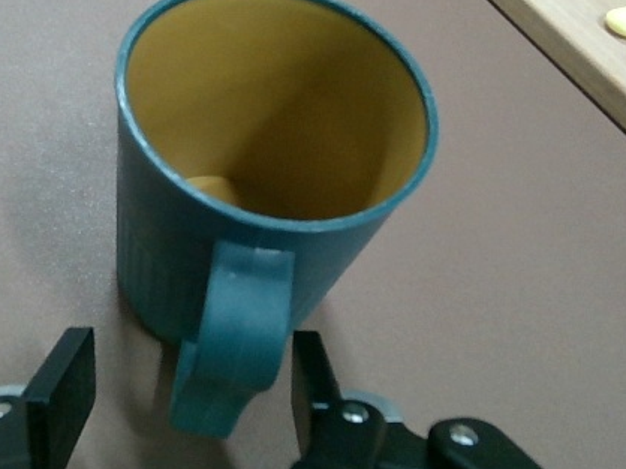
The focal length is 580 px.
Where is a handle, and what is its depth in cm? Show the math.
Position in the image: (232, 361)
Edge pixels: (200, 332), (281, 352)
Size in pixels = sqrt((281 - 200)**2 + (352 - 332)**2) = 83 px
Actual size ~ 1.7 cm
Depth = focal length * actual size / size in pixels = 580 * 1.7 / 83 = 11.9 cm
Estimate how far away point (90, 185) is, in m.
0.230
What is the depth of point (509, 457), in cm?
10.0
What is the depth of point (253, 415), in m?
0.188
